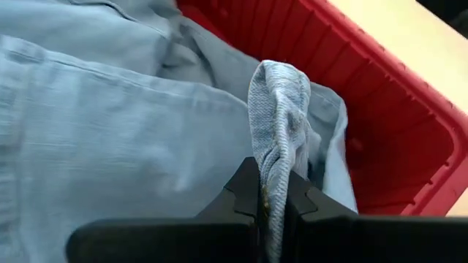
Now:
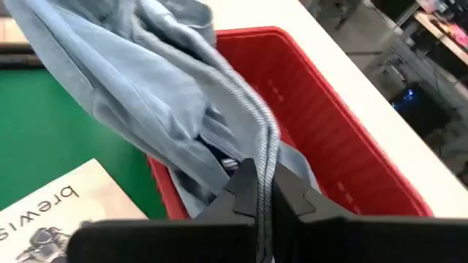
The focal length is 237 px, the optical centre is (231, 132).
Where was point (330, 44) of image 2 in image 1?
out of view
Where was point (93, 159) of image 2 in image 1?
out of view
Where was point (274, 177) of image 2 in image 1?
on the gripper
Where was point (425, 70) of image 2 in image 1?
out of view
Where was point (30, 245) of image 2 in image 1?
out of view
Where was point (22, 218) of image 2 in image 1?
out of view
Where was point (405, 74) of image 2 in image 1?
out of view
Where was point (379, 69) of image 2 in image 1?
out of view
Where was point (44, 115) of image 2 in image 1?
out of view
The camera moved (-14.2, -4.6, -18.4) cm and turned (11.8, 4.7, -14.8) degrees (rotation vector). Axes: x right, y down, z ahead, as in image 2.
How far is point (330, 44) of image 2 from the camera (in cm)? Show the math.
Same point in image 1: out of view, so can't triangulate
Depth by eye ≈ 113.4 cm
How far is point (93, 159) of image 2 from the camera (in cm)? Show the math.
Same point in image 1: out of view, so can't triangulate
Depth by eye ≈ 51.4 cm
